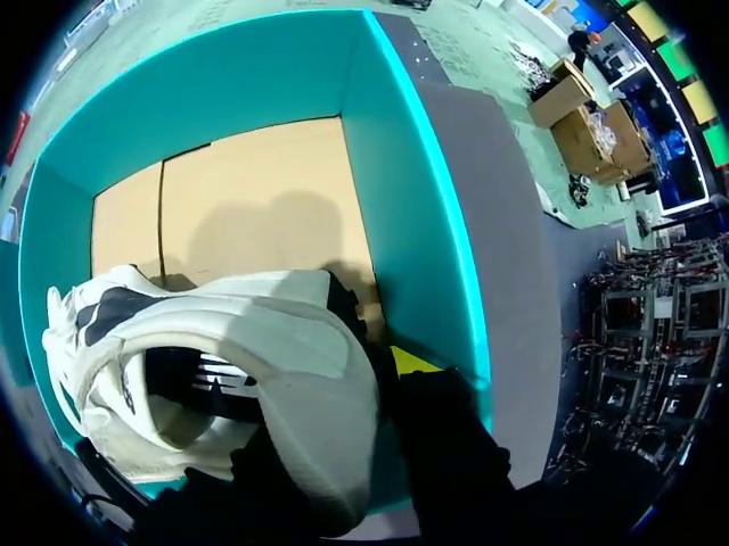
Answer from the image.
camera distance difference the spot at <193, 275> vs the spot at <399, 110>: 8.1 cm
camera range to the spot at <525, 229>: 27.4 cm
the spot at <291, 73> camera distance: 14.8 cm
the spot at <436, 178> distance from the spot at <488, 366>: 8.1 cm
far object the spot at <488, 366> vs the spot at <469, 118>: the spot at <469, 118>
